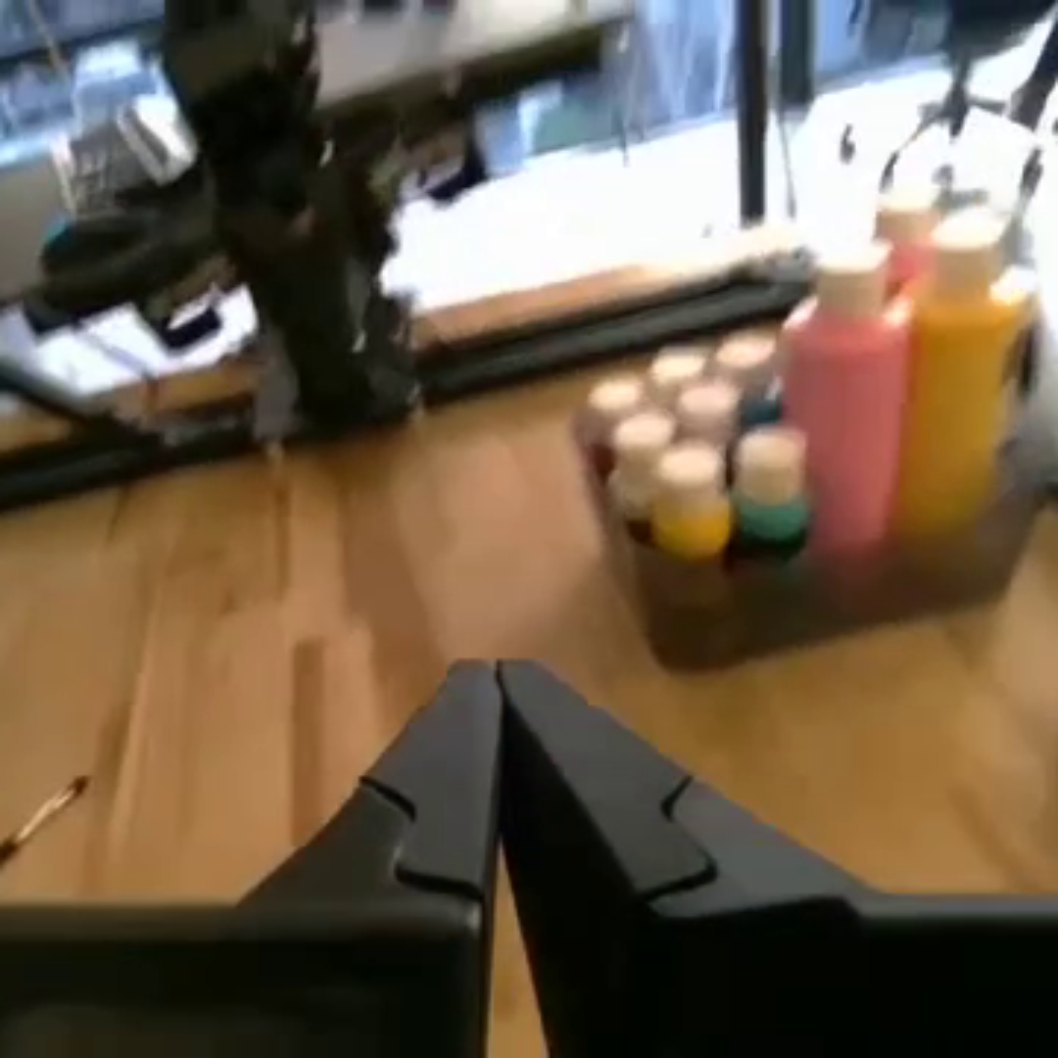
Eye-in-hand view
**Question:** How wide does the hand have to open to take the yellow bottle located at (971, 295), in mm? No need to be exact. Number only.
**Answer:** 44

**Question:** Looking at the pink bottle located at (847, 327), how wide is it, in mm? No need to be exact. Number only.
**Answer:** 48

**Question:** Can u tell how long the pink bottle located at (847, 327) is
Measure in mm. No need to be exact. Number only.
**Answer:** 132

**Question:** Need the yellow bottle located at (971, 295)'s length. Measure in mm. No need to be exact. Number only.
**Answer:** 136

